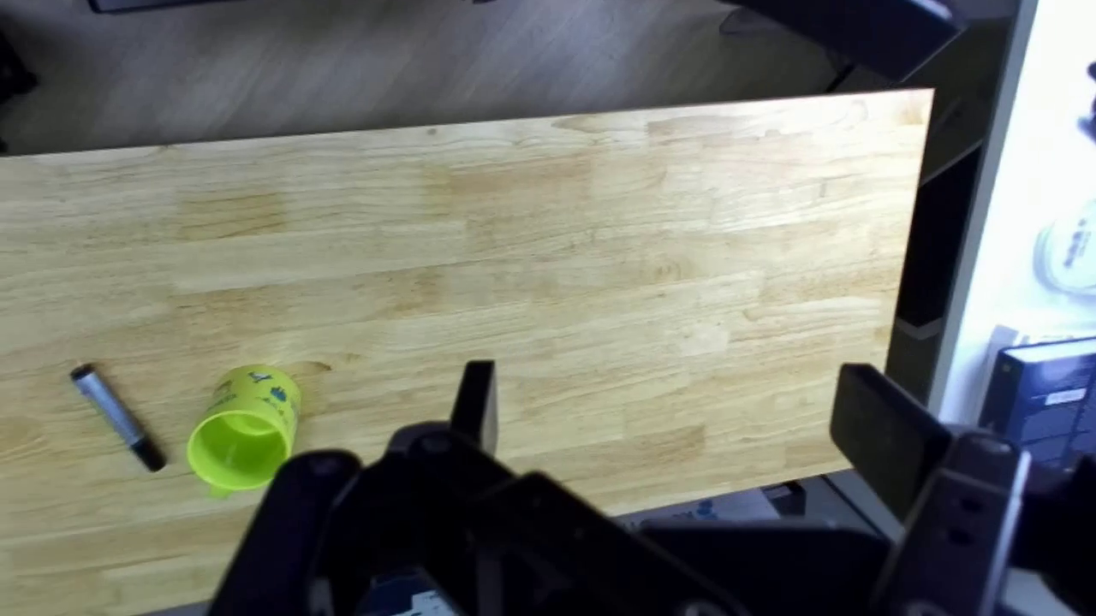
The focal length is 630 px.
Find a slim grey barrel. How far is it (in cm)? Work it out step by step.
Position in the image: (112, 410)
Opposite edges: (77, 368), (160, 469)
Size in pixels = sqrt((160 - 77)**2 + (469 - 368)**2) = 131 px
Physical size ~ 13.0 cm
Depth = focal length * physical size / size in pixels = 630 * 13.0 / 131 = 62.5 cm
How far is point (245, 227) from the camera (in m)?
0.59
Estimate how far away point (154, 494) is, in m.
0.67
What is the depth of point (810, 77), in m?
1.51
